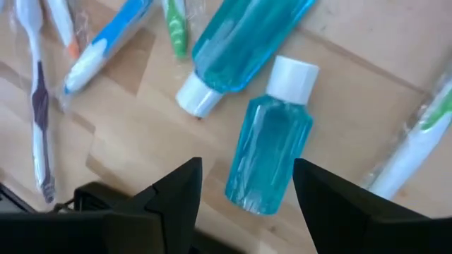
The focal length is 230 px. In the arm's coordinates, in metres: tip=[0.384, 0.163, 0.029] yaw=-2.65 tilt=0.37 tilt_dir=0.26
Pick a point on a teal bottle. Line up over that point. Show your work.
Teal bottle: pixel (269, 152)
Going straight down, the gripper lands at: (255, 155)
Error right in the image ~ 0.007 m
Error up in the image ~ 0.002 m
Image right, in the arm's axes = (cos(yaw), sin(yaw)) = (cos(-2.65), sin(-2.65)) = (-0.882, -0.472)
Image up, in the arm's axes = (-sin(yaw), cos(yaw)) = (0.472, -0.882)
Move = error right * image right + error up * image up = 0.007 * (-0.882, -0.472) + 0.002 * (0.472, -0.882) = (-0.005, -0.005) m
New position = tip + move = (0.384, 0.163) + (-0.005, -0.005) = (0.379, 0.158) m
Length of the move = sqrt((-0.005)**2 + (-0.005)**2) = 0.007 m
Lined up before moving (within 0.02 m)? 0.007 < 0.02, so yes
